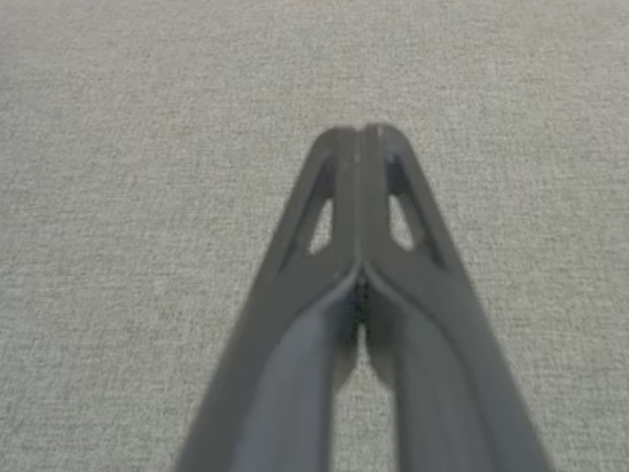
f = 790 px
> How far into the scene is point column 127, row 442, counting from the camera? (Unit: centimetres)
roughly 23.4 cm
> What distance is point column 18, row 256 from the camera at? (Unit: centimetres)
roughly 28.3 cm
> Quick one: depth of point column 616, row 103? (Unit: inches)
roughly 12.0 in
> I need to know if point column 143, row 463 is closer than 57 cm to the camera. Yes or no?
yes
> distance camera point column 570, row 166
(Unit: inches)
roughly 11.2 in
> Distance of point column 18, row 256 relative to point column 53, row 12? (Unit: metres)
roughly 0.185 m
